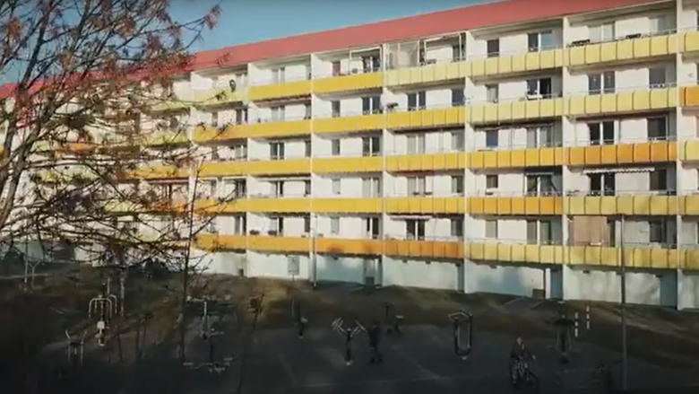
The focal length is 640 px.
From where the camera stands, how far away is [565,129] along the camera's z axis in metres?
21.1

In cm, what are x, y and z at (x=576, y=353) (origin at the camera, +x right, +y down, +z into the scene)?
(497, 341, 1412)

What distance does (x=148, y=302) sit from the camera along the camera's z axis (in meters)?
18.1

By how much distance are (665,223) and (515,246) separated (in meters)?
4.62

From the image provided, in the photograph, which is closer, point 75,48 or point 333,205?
point 75,48

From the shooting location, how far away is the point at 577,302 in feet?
69.1

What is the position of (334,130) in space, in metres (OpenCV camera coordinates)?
(-0.60, -2.69, 26.19)

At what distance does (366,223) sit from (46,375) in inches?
650

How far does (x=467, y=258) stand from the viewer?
23.0 metres

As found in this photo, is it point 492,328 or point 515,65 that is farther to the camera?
point 515,65

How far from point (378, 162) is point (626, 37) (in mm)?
9699

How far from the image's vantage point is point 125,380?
35.9 feet

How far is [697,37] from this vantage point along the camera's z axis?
1908 cm

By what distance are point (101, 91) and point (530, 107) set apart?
19.7m

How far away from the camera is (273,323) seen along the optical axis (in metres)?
18.0

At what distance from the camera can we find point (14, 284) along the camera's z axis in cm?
908

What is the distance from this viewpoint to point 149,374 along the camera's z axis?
11.5 metres

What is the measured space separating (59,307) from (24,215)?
1268 cm

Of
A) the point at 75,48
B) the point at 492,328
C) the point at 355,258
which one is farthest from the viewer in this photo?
the point at 355,258

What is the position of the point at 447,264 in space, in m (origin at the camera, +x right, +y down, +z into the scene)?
(3.63, 2.49, 23.86)

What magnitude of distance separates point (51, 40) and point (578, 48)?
65.5 ft

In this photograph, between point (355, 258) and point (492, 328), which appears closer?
point (492, 328)

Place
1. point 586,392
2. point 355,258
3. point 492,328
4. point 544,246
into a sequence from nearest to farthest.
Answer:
point 586,392 → point 492,328 → point 544,246 → point 355,258
